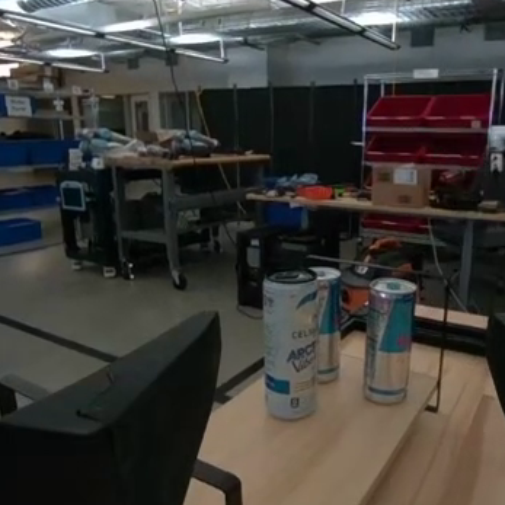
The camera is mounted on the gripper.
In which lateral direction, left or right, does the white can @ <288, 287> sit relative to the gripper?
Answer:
left
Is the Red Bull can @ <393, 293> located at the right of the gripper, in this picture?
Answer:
yep
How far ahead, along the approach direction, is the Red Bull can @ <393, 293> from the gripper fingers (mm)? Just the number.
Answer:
367
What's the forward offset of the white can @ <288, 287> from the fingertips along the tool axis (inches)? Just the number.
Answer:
12.9
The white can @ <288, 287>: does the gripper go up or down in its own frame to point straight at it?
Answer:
down
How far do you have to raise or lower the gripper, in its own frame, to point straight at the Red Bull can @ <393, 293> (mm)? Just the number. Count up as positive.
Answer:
-155
